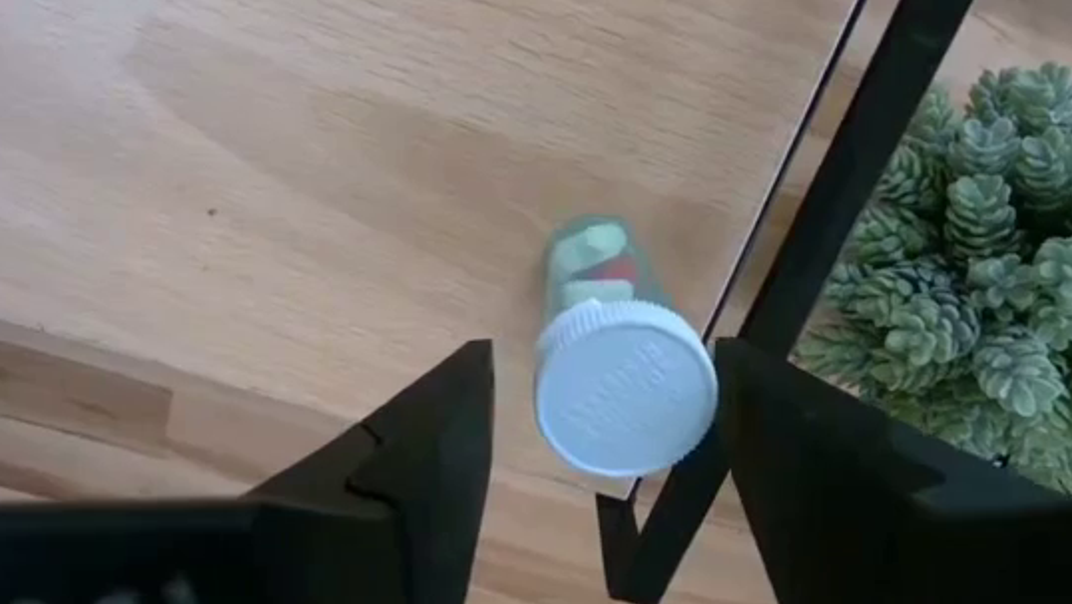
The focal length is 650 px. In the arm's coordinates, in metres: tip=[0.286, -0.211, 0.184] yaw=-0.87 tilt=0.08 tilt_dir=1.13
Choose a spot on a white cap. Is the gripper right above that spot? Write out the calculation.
White cap: pixel (624, 385)
Going straight down, the gripper lands at: (616, 363)
Gap right in the image: about 0.000 m
Gap up in the image: about 0.004 m
Image right, in the arm's axes = (cos(yaw), sin(yaw)) = (cos(-0.87), sin(-0.87)) = (0.645, -0.764)
Image up, in the arm's axes = (-sin(yaw), cos(yaw)) = (0.764, 0.645)
Move = gap right * image right + gap up * image up = 0.000 * (0.645, -0.764) + 0.004 * (0.764, 0.645) = (0.003, 0.003) m
Goal = tip + move = (0.286, -0.211) + (0.003, 0.003) = (0.289, -0.208) m
Distance to move = sqrt(0.003^2 + 0.003^2) = 0.004 m
Lined up (within 0.02 m)? 0.004 < 0.02, so yes
